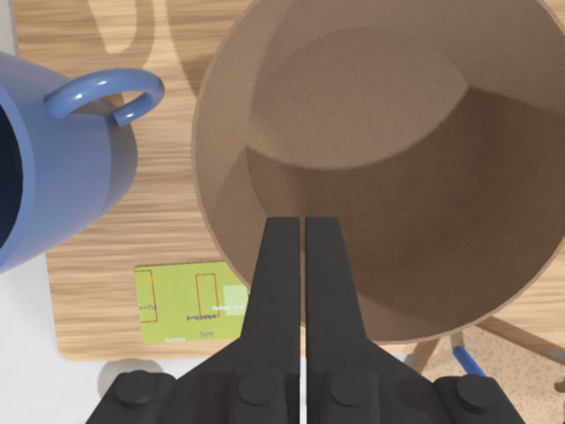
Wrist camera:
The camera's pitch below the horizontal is 80 deg.
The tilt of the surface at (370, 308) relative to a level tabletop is 81 deg.
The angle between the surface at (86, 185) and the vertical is 2 deg.
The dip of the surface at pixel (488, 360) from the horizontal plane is 0 deg.
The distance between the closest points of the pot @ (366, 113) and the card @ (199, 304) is 23 mm.
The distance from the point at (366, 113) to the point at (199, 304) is 164 mm.
